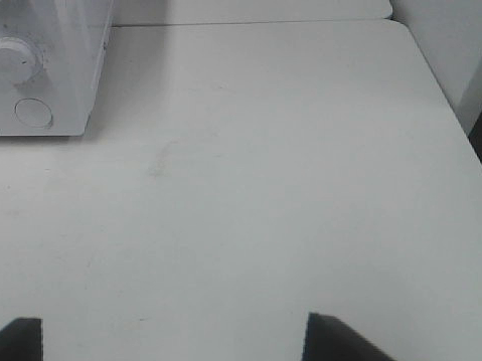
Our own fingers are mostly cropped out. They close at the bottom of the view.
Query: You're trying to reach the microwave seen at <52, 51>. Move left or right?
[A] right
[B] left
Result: B
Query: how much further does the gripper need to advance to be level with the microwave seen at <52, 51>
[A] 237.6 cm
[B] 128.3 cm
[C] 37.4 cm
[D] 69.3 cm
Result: C
